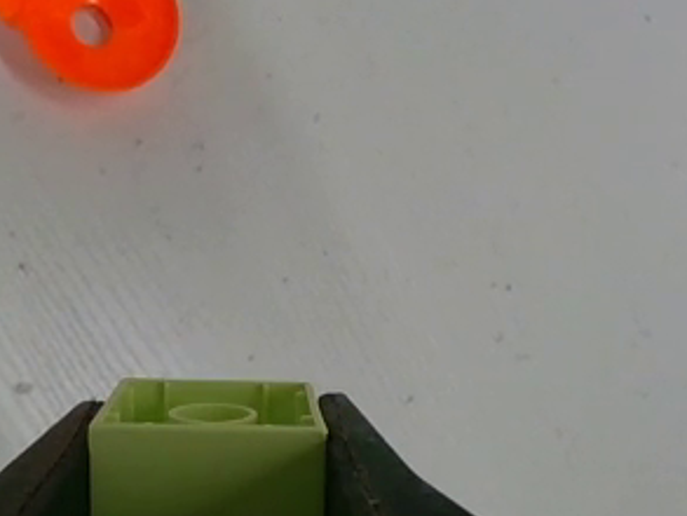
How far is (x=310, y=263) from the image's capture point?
306mm

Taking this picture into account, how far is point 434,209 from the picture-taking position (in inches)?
13.13

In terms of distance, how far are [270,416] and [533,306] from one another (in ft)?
0.74

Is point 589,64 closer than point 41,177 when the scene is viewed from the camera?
No

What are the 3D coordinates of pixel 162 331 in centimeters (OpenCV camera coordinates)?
(-5.5, 2.2, 27.8)

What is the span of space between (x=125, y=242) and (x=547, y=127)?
0.570 ft

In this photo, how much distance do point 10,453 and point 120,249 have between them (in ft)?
0.22

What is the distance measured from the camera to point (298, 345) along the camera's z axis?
300 mm

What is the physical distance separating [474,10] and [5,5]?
0.18 m

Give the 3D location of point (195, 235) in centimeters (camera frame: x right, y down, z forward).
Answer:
(-4.6, -0.7, 28.7)

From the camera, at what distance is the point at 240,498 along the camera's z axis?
0.12 metres

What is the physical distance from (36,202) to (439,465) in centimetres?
16.0

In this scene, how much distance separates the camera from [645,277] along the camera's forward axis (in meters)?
0.38

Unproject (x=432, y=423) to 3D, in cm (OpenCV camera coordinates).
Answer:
(3.0, 5.7, 32.1)

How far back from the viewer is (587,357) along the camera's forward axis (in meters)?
0.36

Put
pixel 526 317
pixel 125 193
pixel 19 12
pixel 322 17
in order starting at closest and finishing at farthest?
pixel 19 12, pixel 125 193, pixel 322 17, pixel 526 317

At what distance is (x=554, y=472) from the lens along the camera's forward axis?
1.128 feet

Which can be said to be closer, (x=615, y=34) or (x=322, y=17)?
(x=322, y=17)

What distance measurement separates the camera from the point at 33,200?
0.26m

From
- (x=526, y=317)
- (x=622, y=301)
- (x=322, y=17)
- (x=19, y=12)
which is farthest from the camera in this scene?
(x=622, y=301)

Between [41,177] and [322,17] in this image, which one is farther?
[322,17]

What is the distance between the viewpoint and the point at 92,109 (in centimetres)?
27.6

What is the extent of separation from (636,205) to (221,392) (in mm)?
279
